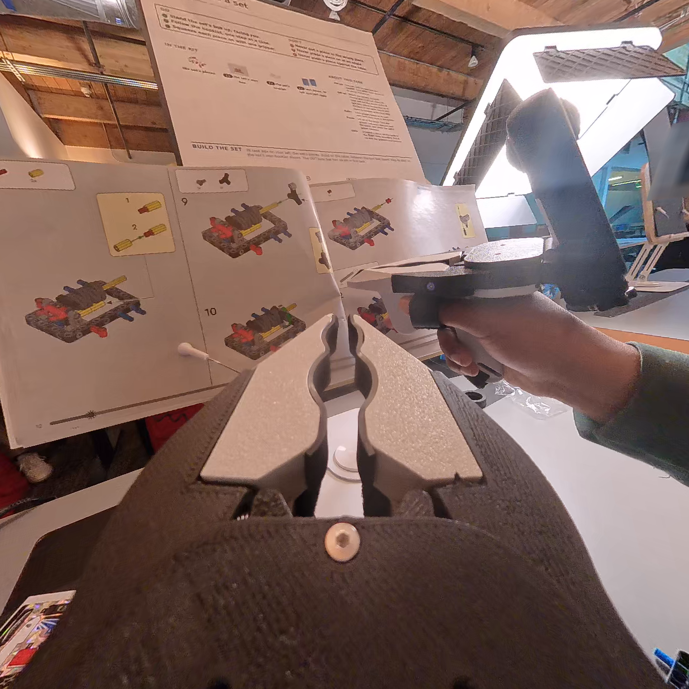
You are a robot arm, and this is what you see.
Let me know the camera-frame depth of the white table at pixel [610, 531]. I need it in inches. 10.7
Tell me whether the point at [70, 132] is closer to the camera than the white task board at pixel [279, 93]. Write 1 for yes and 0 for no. 0
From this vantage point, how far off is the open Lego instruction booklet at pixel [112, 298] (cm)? 22.3
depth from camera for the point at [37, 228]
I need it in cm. 20.5
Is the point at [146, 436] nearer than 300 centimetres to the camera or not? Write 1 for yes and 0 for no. 1
